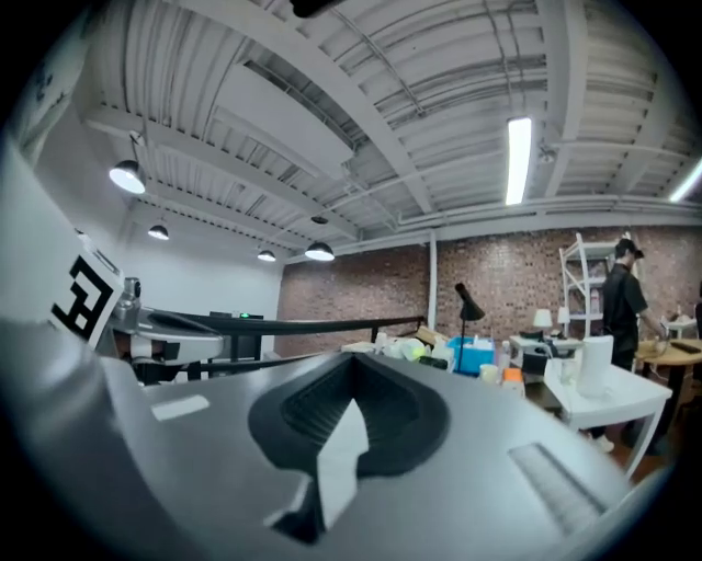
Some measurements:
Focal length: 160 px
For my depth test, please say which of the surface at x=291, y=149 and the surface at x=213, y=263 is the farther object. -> The surface at x=213, y=263, it's more distant.
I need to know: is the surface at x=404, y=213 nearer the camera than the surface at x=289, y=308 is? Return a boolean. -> True
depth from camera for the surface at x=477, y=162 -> The surface at x=477, y=162 sits about 1.63 meters away.
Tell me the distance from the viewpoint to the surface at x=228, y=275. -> 4.62 meters.
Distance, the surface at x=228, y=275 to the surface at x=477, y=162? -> About 6.60 meters, straight-line.
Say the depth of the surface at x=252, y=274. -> 5.27 meters or so.
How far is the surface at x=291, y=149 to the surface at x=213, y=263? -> Somewhere around 4.66 meters.
